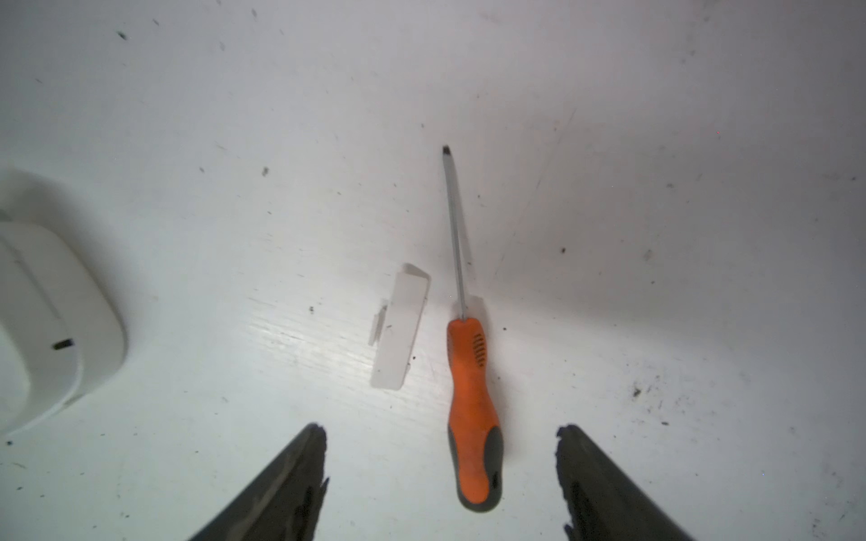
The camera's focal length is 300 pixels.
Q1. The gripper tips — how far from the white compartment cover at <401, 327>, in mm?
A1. 66 mm

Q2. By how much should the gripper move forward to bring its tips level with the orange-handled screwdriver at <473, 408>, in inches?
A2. 1.3 in

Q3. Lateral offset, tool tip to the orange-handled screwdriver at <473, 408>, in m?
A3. 0.016 m right

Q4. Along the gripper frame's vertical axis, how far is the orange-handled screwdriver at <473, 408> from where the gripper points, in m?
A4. 0.025 m down

